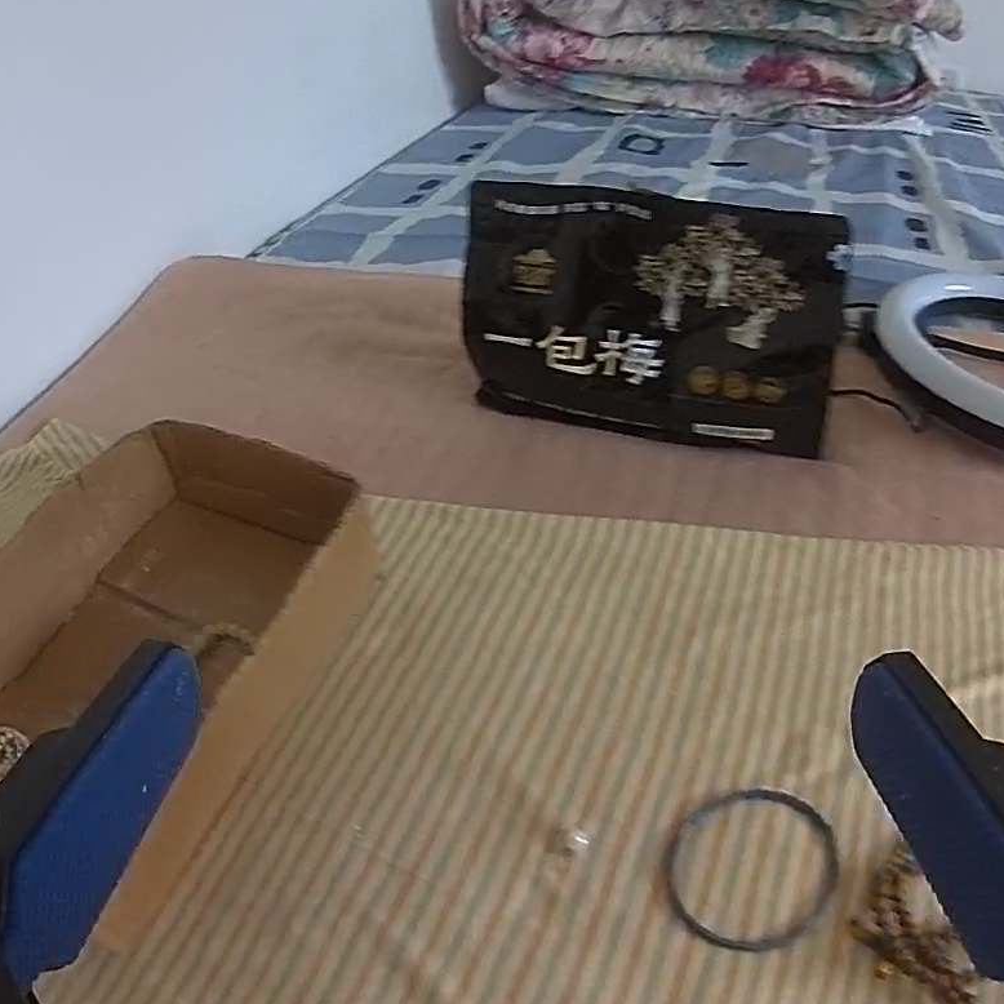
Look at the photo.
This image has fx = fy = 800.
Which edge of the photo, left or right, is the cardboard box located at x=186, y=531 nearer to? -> Left.
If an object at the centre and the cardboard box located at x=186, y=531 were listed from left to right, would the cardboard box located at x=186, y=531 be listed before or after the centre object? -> Before.
